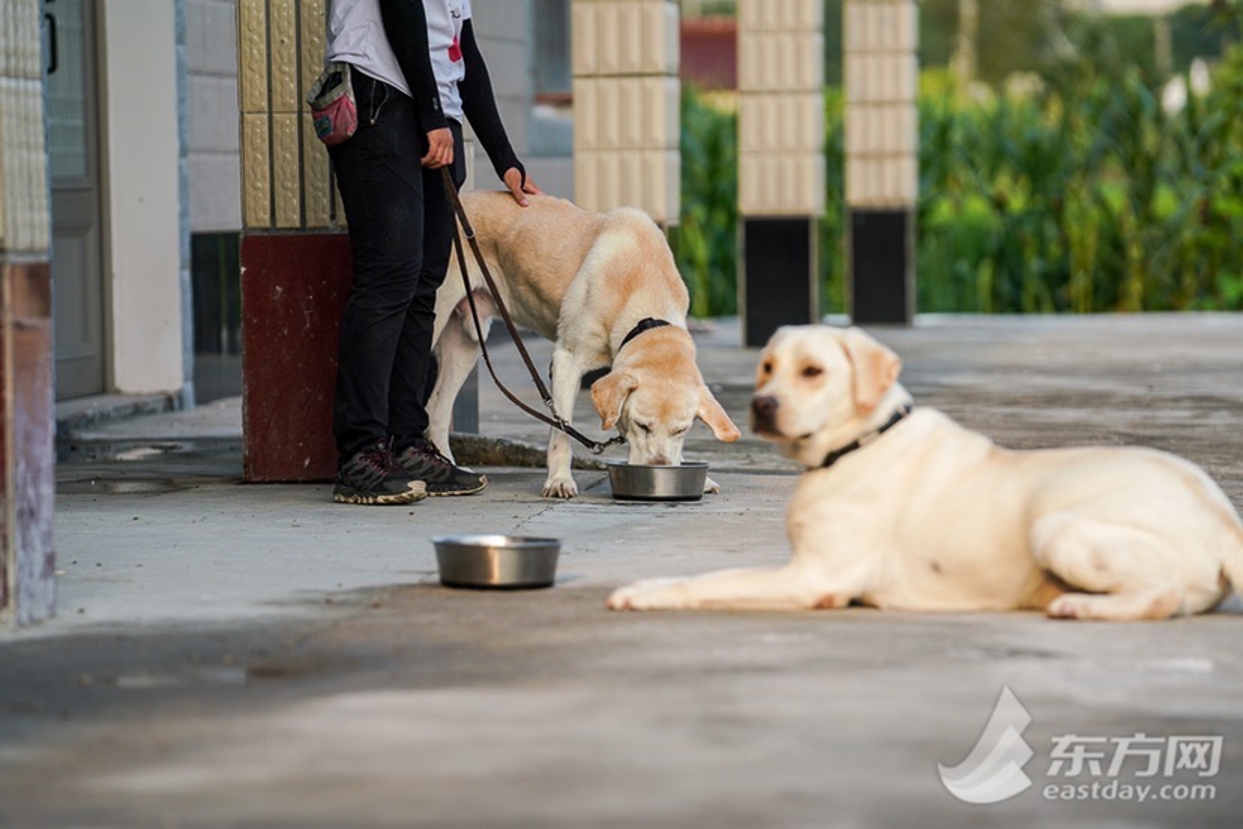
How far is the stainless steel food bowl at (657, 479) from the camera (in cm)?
1352.2
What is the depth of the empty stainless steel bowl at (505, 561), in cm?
1017.0
